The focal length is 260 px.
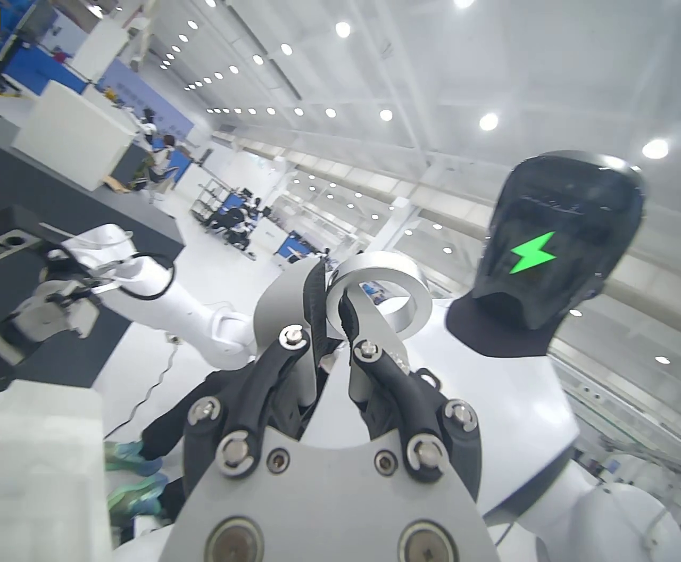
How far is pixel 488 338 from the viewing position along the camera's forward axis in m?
0.324

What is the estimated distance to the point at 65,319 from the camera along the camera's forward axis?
253mm

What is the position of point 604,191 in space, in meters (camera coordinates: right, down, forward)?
(0.284, -0.096, 0.241)

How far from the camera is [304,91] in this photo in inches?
206.74

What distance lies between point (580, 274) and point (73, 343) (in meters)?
1.503

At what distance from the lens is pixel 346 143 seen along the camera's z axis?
5.984m

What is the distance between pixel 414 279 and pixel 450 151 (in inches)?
205.73

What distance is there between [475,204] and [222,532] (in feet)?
17.734

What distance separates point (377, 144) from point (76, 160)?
5.498 m

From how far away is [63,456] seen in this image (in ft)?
1.241

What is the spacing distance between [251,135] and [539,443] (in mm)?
8535

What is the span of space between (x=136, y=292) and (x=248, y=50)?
687.3cm

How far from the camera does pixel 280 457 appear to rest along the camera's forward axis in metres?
0.062

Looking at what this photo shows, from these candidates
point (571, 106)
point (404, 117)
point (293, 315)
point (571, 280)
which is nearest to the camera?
point (293, 315)

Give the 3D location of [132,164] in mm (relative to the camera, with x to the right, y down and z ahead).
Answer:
(-2382, -1431, 2898)

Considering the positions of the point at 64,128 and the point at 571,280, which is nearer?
the point at 571,280

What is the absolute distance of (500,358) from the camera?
0.301 meters

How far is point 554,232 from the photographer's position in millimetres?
284

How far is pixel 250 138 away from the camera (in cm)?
708.4

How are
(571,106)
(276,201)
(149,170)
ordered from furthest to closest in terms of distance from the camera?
1. (276,201)
2. (149,170)
3. (571,106)

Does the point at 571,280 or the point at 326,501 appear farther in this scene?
the point at 571,280

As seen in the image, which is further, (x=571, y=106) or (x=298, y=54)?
(x=298, y=54)

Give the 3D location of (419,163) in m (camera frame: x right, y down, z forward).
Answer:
(1.730, -2.389, 4.933)
